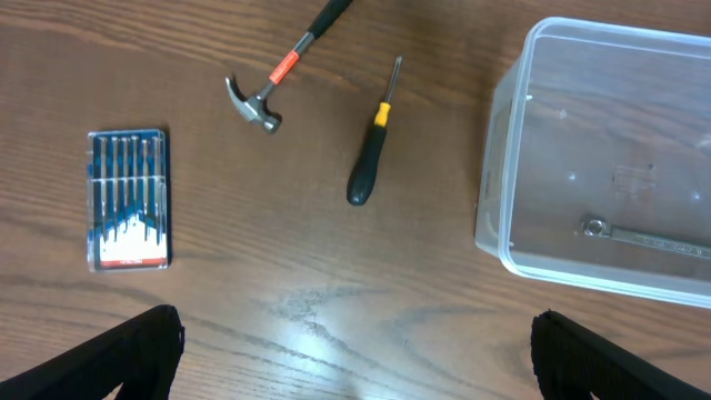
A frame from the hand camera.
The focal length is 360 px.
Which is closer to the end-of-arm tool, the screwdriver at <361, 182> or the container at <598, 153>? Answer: The screwdriver.
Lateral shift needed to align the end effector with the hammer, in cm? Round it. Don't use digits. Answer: Left by ten centimetres.
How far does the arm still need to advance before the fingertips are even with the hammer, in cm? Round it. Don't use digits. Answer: Twenty-eight centimetres.
